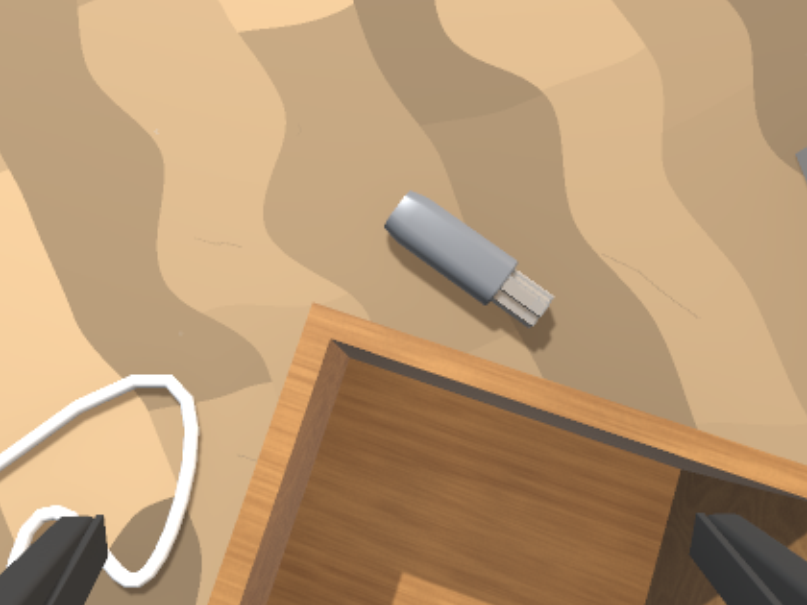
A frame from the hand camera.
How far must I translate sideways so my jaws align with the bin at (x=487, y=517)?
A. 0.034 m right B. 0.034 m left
A.
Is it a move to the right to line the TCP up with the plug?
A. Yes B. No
A.
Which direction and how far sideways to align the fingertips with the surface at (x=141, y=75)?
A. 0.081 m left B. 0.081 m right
A.
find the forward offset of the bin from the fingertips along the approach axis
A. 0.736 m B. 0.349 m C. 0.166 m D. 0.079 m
D.
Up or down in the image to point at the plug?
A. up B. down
A.
